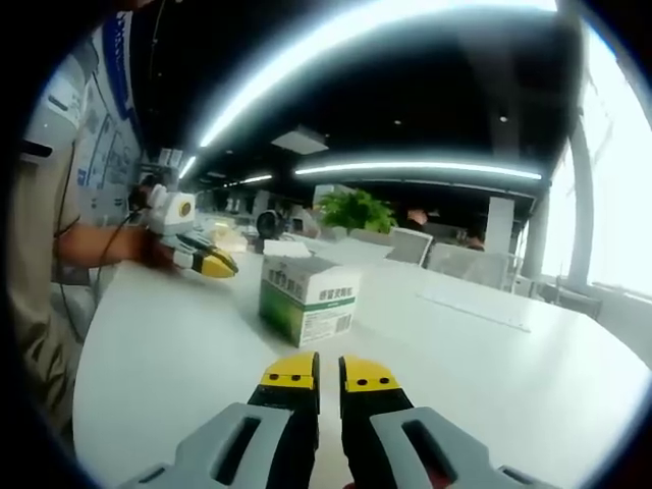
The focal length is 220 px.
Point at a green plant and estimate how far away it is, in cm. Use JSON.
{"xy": [357, 209], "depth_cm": 89.9}
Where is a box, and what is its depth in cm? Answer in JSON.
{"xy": [309, 294], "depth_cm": 18.1}
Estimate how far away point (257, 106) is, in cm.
267.7
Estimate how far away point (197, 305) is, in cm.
21.4
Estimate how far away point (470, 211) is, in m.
4.050
